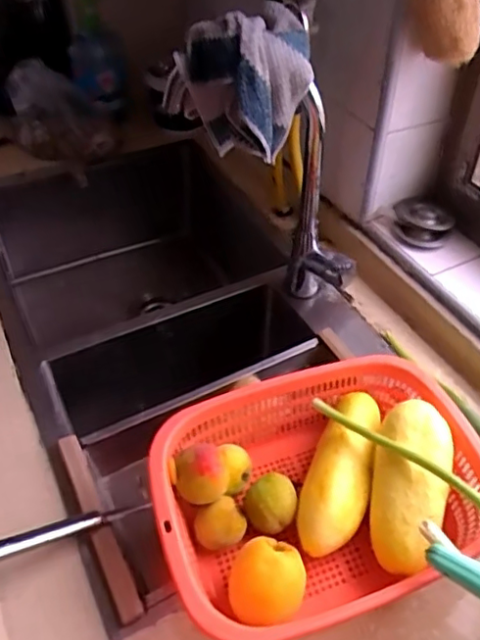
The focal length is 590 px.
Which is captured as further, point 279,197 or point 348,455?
point 279,197

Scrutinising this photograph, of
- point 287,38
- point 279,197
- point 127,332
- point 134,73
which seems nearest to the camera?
point 287,38

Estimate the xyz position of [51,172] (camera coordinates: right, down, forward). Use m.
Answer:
(-0.342, -0.270, 1.084)

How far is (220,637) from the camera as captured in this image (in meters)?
0.474

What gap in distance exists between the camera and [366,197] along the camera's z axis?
35.22 inches

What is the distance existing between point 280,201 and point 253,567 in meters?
0.632

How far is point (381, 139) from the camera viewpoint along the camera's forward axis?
81.4 cm

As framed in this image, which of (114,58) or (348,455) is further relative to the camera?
(114,58)

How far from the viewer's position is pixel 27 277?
3.936ft

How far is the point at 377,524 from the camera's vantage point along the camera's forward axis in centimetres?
55.8

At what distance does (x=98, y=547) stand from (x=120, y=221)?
2.583 ft

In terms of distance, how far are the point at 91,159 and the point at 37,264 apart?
0.246 m

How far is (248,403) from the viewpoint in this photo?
2.080 ft

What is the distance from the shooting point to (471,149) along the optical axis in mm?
814

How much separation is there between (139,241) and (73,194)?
171 mm

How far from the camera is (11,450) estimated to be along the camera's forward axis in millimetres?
690

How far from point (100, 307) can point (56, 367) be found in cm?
39.3

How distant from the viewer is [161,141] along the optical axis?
1183 millimetres

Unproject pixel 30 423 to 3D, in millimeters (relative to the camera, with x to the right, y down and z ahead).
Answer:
(-236, 115, 707)

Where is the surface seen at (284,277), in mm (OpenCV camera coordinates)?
(67, -64, 873)

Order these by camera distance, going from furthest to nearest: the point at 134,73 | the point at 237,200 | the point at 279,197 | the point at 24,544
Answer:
the point at 237,200
the point at 134,73
the point at 279,197
the point at 24,544

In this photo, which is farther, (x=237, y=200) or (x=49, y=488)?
(x=237, y=200)

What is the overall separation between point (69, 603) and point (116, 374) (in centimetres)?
28.6
